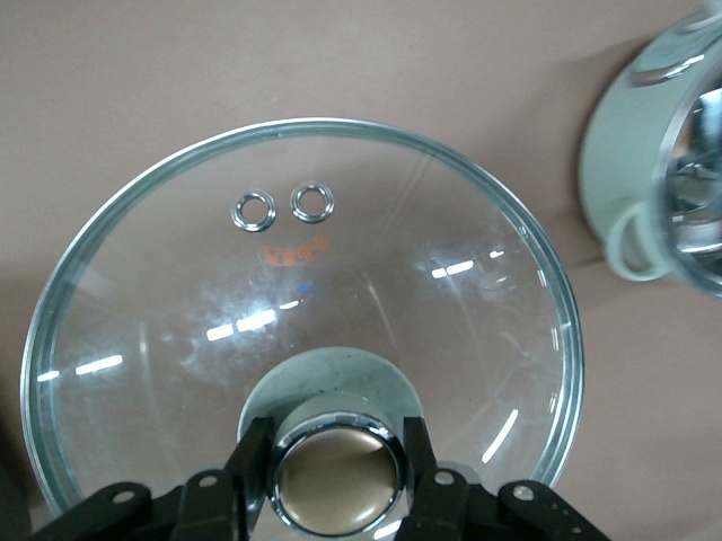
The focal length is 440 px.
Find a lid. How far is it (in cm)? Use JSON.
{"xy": [276, 241], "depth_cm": 20.7}
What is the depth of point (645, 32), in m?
0.42
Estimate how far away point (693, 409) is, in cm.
56.6
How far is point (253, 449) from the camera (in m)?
0.14
